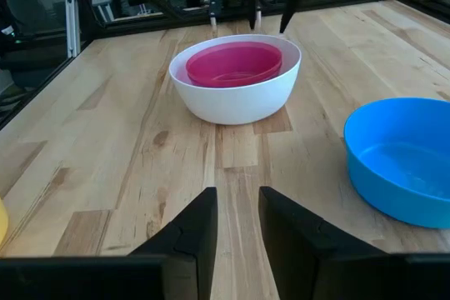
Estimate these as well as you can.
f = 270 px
Looking down the gripper's axis, the fingertips are behind the blue bowl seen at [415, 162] by 13.1 cm.
The arm's lateral step to align the jaws with the blue bowl is 17.6 cm right.
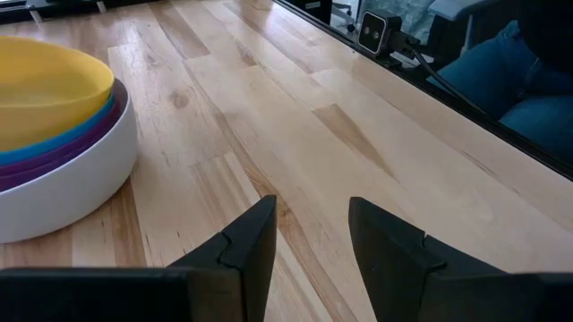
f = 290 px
Looking down the gripper's axis, the fingertips are behind the purple bowl seen at [66, 156] by 7.6 cm.
The arm's lateral step to align the jaws with the purple bowl seen at [66, 156] is 15.2 cm left.
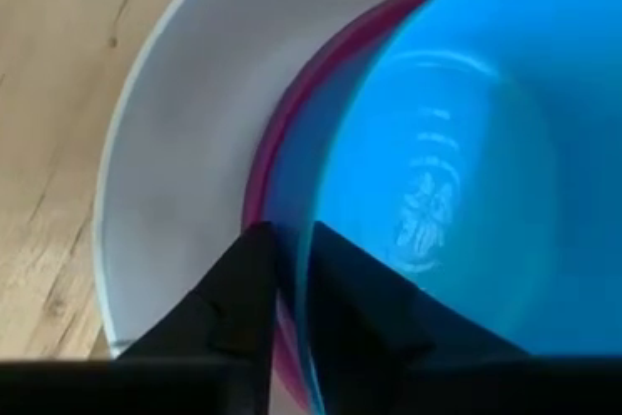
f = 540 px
Looking down the gripper's axis, the fingertips are behind the blue bowl seen at [532, 164] by 4.0 cm.
The arm's lateral step to align the jaws with the white bowl seen at [173, 133] is 2.7 cm left.
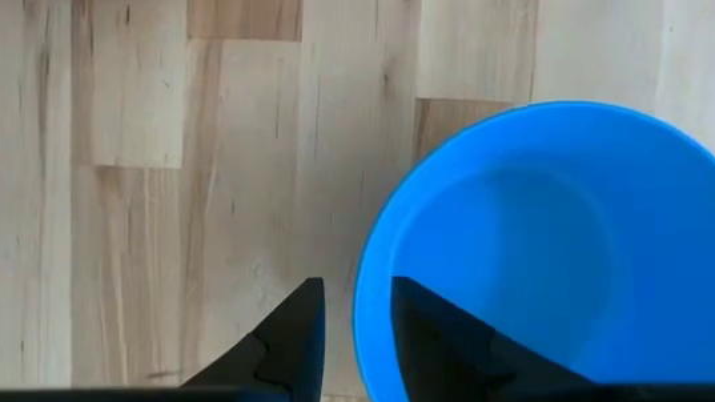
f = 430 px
Looking down the gripper's axis, the fingertips are behind the blue bowl seen at [554, 245] by 5.9 cm.
The arm's lateral step to align the jaws with the blue bowl seen at [554, 245] is 8.3 cm right.
